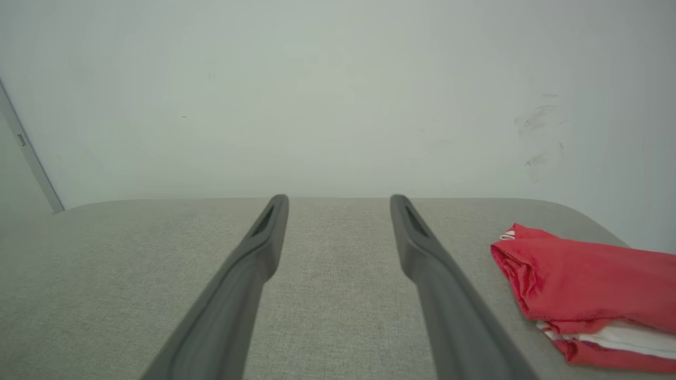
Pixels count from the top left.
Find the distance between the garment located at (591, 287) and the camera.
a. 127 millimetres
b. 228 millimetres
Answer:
b
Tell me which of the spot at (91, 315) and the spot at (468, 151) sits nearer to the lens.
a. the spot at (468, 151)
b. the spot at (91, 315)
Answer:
b
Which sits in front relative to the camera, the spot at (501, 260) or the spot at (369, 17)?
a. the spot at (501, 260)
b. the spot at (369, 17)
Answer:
a
